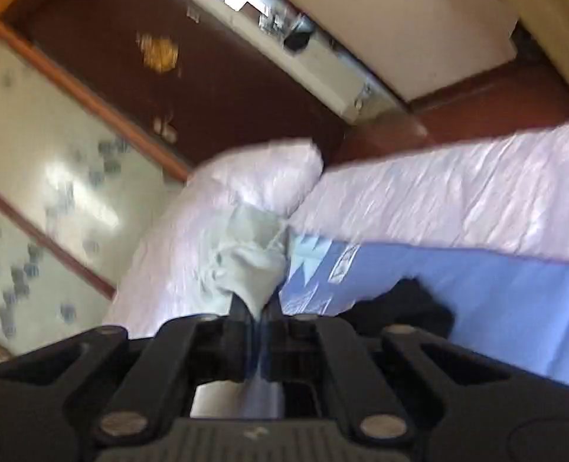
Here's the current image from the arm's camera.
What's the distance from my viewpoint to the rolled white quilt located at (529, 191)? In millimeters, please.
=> Roughly 358 millimeters from the viewpoint.
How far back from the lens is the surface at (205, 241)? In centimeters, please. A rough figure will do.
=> The surface at (205, 241) sits about 85 centimeters away.
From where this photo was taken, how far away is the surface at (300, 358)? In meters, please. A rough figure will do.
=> The camera is 0.09 meters from the surface at (300, 358).
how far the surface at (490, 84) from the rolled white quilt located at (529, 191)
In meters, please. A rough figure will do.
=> It's about 1.39 meters.
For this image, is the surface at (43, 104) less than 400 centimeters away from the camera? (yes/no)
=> Yes
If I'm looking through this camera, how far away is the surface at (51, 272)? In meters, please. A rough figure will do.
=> That's 1.99 meters.
